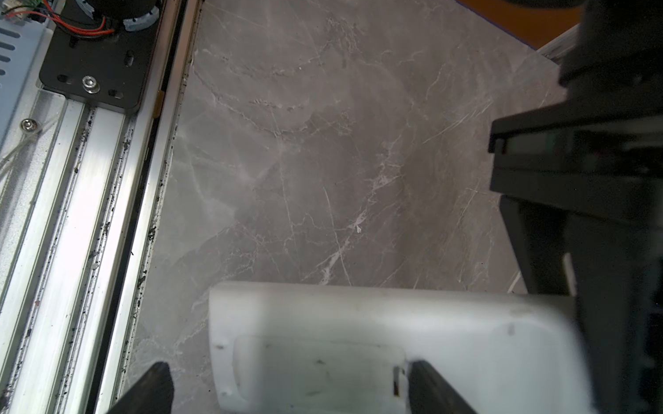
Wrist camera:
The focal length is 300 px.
In camera coordinates, point (x=470, y=222) has a depth of 42.4 cm.
The camera's distance to point (x=615, y=402) comes out to 9.3 cm.
Seen from the camera, point (x=320, y=56) lies at a depth of 35.6 cm.
